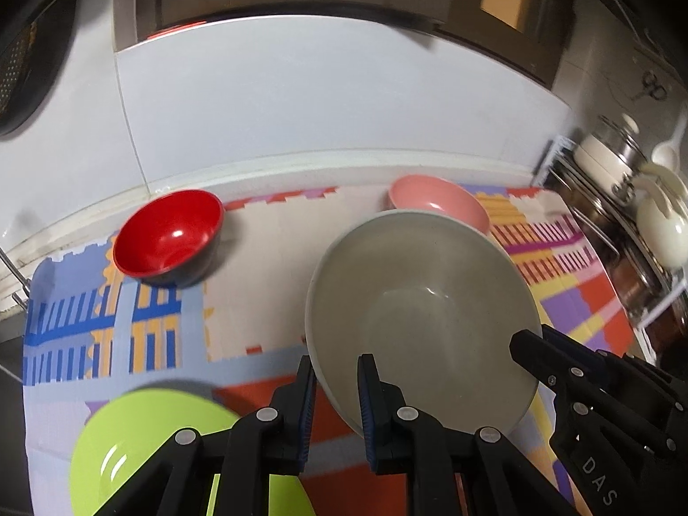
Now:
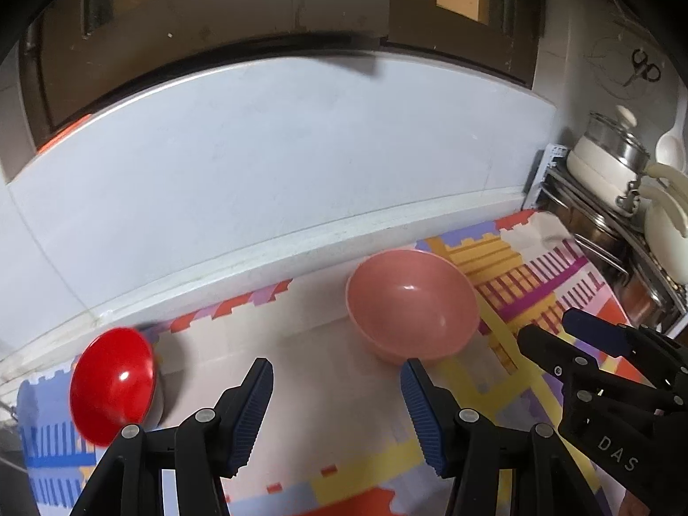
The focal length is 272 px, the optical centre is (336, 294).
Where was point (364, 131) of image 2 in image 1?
[415, 85]
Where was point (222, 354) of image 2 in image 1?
[272, 230]
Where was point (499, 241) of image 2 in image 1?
[507, 202]
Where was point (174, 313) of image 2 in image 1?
[228, 197]
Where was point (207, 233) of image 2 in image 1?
[281, 132]
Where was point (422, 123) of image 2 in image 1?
[457, 91]
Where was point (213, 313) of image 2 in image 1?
[268, 199]
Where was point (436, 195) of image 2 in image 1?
[460, 151]
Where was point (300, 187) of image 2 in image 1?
[361, 114]
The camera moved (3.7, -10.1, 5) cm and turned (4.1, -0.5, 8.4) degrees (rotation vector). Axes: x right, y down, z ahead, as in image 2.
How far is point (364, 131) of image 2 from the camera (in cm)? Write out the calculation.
Match in image 1: (415, 85)
Lens distortion: too large to triangulate
Estimated depth ≈ 22.7 cm
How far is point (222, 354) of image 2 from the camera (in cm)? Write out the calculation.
Match in image 1: (272, 230)
Lens distortion: too large to triangulate
Estimated depth ≈ 25.1 cm
